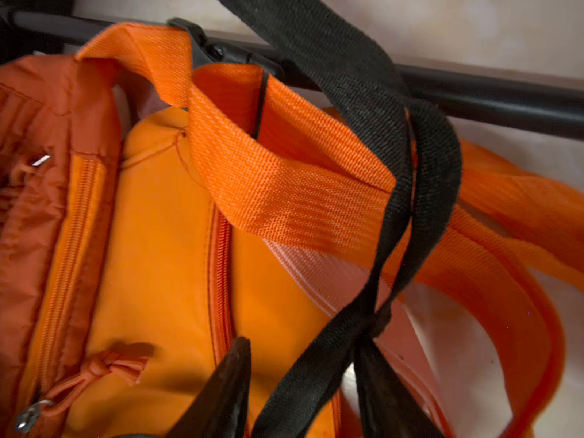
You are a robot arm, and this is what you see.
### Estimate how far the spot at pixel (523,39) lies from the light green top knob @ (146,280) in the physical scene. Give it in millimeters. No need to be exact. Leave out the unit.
Not in view.

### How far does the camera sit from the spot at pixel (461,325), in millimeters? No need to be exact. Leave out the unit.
136

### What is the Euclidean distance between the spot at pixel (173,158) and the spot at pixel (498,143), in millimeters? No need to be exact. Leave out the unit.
188

